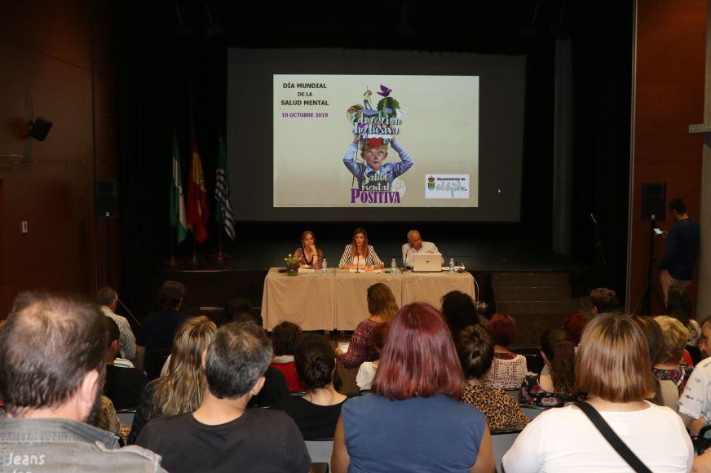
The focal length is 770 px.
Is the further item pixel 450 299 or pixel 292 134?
pixel 292 134

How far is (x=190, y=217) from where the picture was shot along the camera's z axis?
10.3 meters

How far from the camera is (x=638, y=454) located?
2113 mm

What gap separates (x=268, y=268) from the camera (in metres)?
9.38

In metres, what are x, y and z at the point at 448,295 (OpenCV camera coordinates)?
(0.63, 0.40, 5.20)

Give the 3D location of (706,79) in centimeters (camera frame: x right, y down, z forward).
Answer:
(317, -142, 691)

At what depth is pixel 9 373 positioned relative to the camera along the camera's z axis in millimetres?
1236

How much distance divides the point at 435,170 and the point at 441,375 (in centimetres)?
888

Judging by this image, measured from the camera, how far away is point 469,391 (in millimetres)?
3106

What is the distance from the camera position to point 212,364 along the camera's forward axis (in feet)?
7.15

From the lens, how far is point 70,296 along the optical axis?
134cm

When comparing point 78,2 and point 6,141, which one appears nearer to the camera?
point 6,141

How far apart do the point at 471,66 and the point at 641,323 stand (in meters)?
8.06

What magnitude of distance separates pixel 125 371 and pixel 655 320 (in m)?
2.65

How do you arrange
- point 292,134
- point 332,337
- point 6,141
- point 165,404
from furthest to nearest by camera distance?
point 292,134 > point 332,337 > point 6,141 > point 165,404

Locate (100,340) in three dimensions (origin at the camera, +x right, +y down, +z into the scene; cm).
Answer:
(-43, 17, 130)

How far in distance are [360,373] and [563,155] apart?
326 inches

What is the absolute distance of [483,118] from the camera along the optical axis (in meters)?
11.1

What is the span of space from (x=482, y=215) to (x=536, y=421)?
30.3 ft

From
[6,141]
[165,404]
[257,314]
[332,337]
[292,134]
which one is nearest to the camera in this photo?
[165,404]

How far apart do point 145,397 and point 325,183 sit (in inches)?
320

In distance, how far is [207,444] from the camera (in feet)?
7.03

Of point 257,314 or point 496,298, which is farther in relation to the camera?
point 496,298
